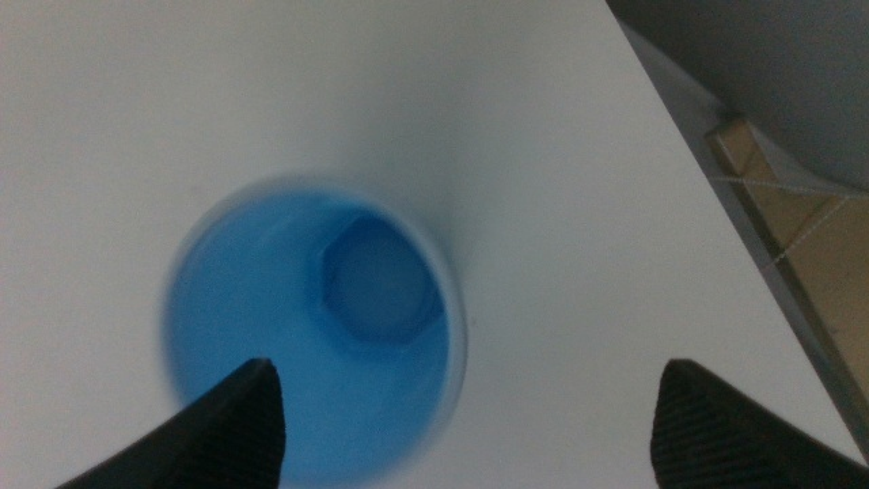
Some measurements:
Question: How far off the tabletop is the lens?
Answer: Roughly 20.4 cm

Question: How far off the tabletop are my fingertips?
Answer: Roughly 8.8 cm

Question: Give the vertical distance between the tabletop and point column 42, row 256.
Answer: Roughly 0.0 cm

